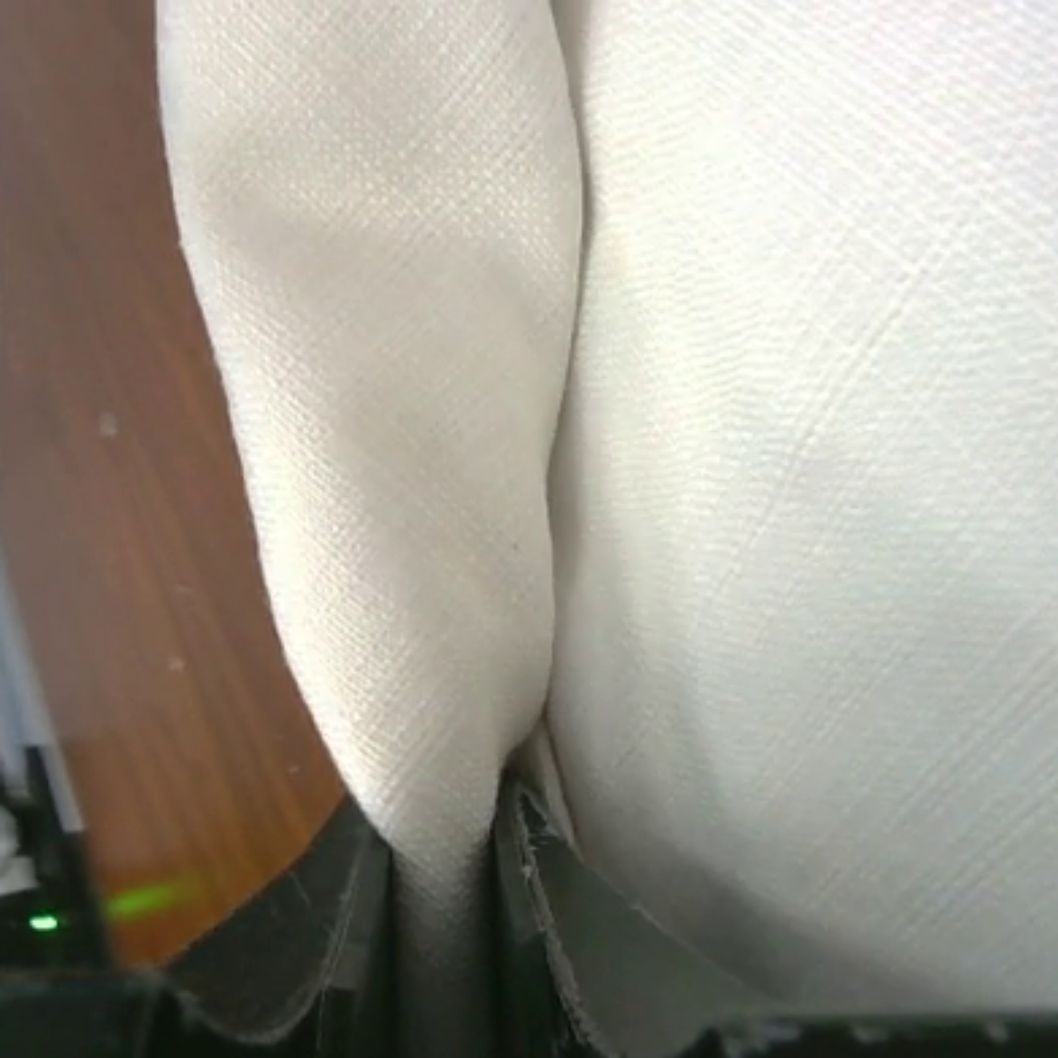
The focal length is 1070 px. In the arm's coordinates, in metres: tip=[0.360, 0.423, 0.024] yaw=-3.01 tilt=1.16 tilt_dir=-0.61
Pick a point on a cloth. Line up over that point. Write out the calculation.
Cloth: pixel (767, 393)
Spot straight below the gripper: (491, 786)
Gap right in the picture: about 0.047 m
Gap up in the picture: about 0.053 m
Picture right, in the arm's axes = (cos(yaw), sin(yaw)) = (cos(-3.01), sin(-3.01)) = (-0.991, -0.131)
Picture up, in the arm's axes = (-sin(yaw), cos(yaw)) = (0.131, -0.991)
Move = gap right * picture right + gap up * picture up = 0.047 * (-0.991, -0.131) + 0.053 * (0.131, -0.991) = (-0.040, -0.059) m
New position = tip + move = (0.360, 0.423) + (-0.040, -0.059) = (0.320, 0.364) m
Distance to move = sqrt((-0.040)^2 + (-0.059)^2) = 0.071 m
Already lined up (within 0.02 m)? 0.071 >= 0.02, so no
